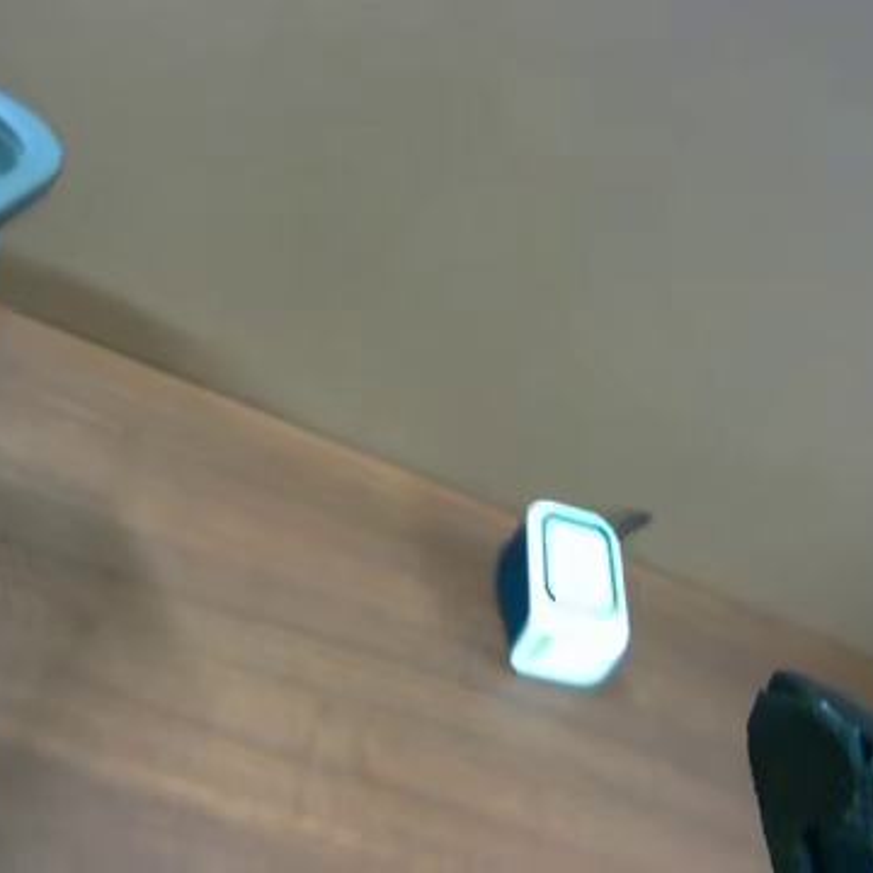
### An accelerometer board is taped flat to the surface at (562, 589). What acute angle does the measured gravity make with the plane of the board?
71°

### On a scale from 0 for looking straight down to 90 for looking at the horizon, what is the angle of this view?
57°

